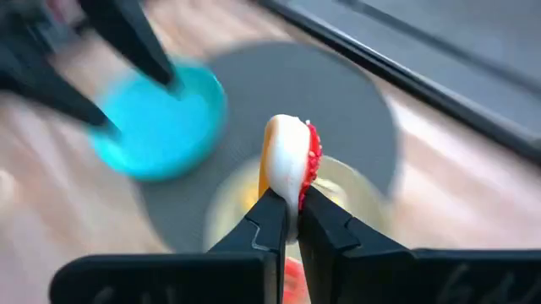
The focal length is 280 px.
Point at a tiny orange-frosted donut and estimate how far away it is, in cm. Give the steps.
Location: (290, 160)
Edge pixels: (259, 174), (314, 181)
Size in pixels = √((314 - 259)² + (181 - 174)²) = 55 px
Real size ≈ 2.0 cm
Depth = focal length × real size / size in pixels = 280 × 2.0 / 55 = 10.2 cm
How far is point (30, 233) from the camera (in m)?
0.362
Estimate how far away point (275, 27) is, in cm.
48.6
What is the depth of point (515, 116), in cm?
35.7
